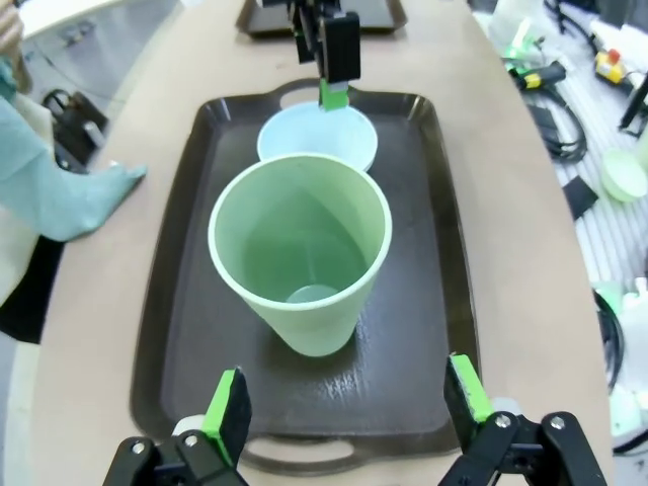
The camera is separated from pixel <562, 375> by 11.1 inches.
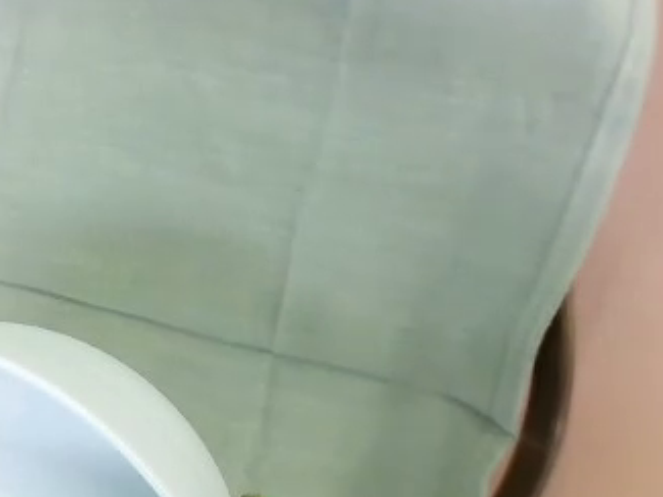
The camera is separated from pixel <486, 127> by 8.4 inches.
